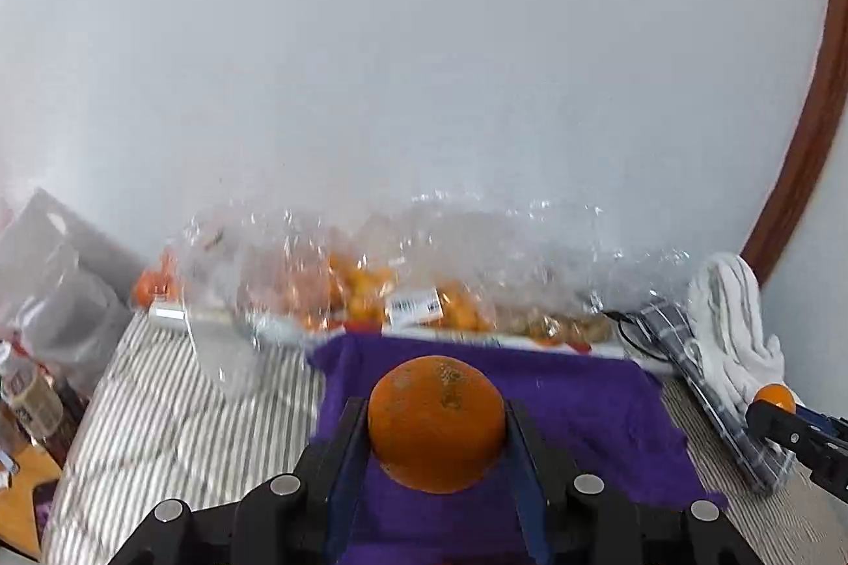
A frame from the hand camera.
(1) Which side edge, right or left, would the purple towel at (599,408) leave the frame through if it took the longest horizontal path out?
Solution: left
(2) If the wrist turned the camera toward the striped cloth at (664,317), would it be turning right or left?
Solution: right
